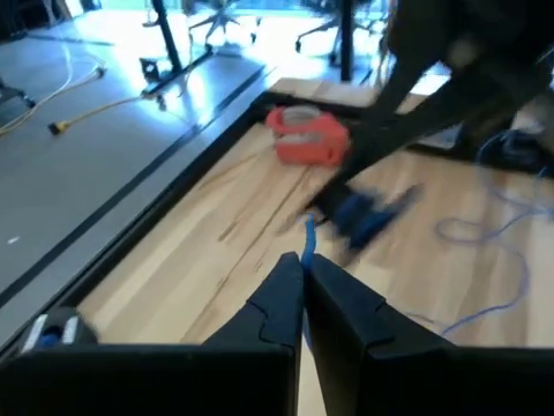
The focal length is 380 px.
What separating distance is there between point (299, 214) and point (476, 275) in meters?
0.215

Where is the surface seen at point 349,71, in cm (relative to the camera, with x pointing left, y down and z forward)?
(-43.5, -82.8, 228.4)

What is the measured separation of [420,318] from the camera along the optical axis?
37.5 cm

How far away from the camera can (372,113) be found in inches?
7.33

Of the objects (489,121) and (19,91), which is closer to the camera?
(489,121)

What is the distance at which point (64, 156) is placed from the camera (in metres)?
2.233

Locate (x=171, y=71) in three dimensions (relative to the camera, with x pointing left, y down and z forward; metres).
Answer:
(0.831, -1.074, 2.904)

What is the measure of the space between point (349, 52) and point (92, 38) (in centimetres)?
298.4

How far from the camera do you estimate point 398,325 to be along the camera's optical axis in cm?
6.5

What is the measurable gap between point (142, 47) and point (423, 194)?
357.7 cm

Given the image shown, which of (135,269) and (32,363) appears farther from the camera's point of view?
(135,269)

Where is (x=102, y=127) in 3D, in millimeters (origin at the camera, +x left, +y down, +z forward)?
(1164, -534, 2435)

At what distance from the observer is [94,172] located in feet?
6.794

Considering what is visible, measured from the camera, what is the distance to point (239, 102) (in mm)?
2491

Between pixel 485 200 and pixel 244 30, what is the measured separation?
10.969ft

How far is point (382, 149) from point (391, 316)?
13.1 cm

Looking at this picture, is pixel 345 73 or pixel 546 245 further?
pixel 345 73

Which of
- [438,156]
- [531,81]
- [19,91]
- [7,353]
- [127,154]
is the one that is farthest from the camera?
[19,91]

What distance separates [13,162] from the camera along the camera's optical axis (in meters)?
2.258

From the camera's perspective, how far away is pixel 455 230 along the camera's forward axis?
450mm

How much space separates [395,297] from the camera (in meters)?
0.394

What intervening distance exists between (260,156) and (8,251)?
5.446 feet

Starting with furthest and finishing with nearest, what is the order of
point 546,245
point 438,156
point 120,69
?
point 120,69, point 438,156, point 546,245
